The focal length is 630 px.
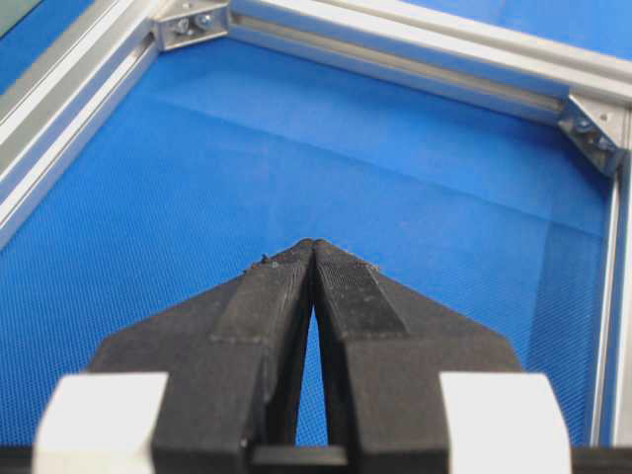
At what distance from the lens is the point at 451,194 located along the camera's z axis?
285 millimetres

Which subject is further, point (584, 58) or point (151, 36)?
point (151, 36)

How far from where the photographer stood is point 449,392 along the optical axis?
0.231 feet

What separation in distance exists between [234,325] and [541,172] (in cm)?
24.5

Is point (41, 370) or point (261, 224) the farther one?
point (261, 224)

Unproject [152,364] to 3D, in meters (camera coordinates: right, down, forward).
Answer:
(-0.018, 0.016, 0.075)

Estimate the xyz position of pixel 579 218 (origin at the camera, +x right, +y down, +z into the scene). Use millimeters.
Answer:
(123, -6, 280)

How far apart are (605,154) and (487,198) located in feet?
0.201

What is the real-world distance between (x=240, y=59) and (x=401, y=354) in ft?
0.933

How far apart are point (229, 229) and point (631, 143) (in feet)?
0.605

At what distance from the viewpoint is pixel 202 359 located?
0.076 meters

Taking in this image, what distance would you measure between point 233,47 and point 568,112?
17.6 centimetres

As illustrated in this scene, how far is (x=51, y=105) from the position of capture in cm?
27.5

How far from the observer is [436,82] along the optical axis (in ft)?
1.044

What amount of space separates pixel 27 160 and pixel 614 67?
0.896 feet

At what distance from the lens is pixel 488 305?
9.84 inches

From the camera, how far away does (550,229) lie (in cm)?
27.5

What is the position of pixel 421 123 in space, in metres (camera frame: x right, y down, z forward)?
(0.058, -0.054, 0.312)

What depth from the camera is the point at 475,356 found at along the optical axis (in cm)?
7.6

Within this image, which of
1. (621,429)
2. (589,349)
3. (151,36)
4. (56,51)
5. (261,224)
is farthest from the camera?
(151,36)

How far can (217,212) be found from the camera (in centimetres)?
27.2

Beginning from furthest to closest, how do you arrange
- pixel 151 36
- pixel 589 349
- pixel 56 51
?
1. pixel 151 36
2. pixel 56 51
3. pixel 589 349

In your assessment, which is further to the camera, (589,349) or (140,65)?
(140,65)
